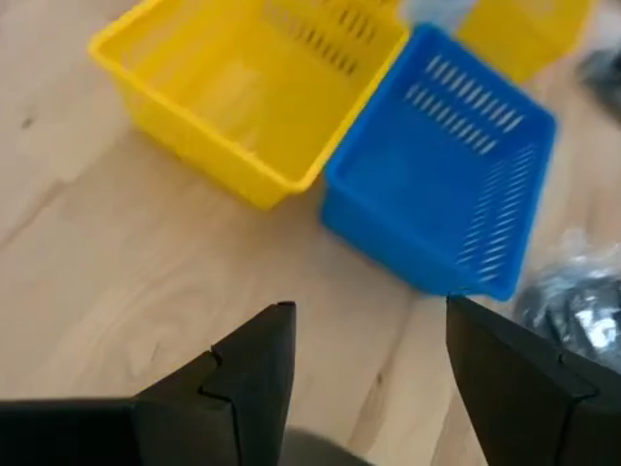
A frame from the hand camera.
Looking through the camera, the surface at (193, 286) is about 21.5cm away.
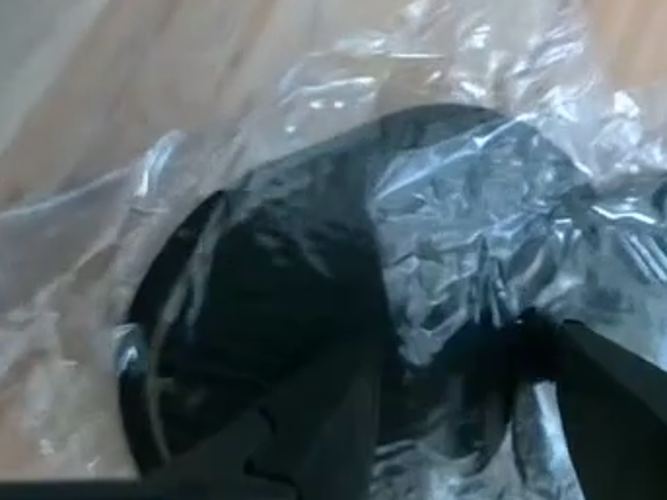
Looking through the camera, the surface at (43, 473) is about 10.6cm away.
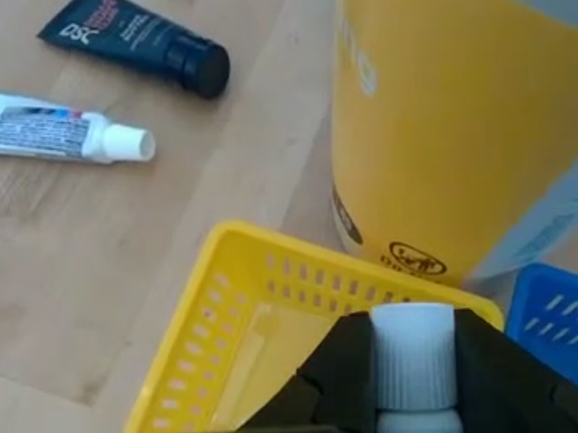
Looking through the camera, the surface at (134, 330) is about 25.0cm away.
